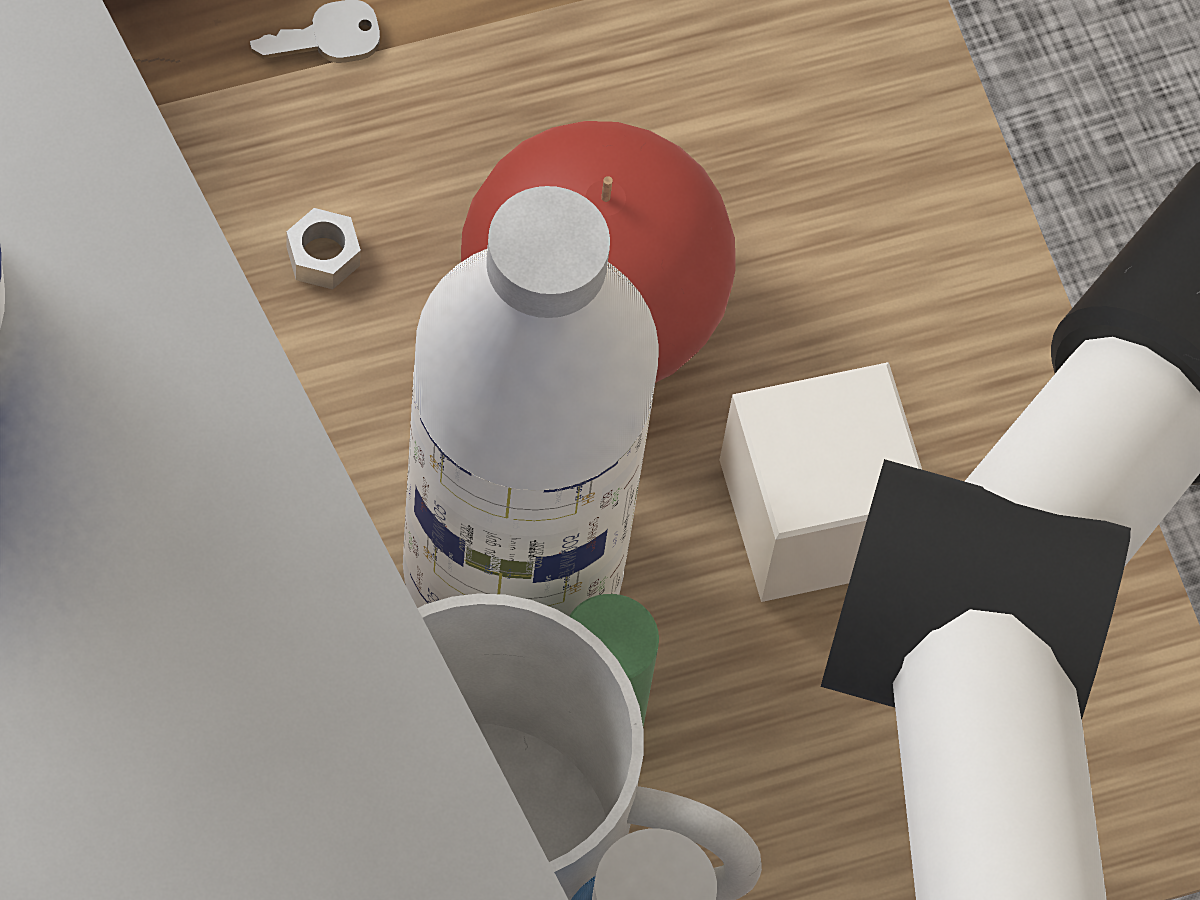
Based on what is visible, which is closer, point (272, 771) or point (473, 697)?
point (272, 771)

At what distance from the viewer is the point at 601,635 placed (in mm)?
1279

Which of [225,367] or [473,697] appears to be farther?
[473,697]

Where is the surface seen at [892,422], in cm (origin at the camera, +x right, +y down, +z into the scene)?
(8.1, -0.8, 132.5)

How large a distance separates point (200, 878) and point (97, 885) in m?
0.020

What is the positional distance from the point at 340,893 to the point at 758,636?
1.374 feet

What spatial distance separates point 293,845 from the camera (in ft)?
3.091

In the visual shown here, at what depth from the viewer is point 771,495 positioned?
1313 millimetres

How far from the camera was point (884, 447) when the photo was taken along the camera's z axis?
1.322 metres

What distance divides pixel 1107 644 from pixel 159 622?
45.4 centimetres

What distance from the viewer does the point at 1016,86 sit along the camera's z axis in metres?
2.494

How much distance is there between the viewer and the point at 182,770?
37.30 inches

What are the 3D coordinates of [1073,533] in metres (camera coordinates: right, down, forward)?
(0.103, 0.018, 1.031)

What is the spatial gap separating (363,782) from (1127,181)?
1572 millimetres

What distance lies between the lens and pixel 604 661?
124.3 cm

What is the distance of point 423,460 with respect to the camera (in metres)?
1.254

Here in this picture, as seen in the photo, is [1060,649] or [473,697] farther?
[473,697]
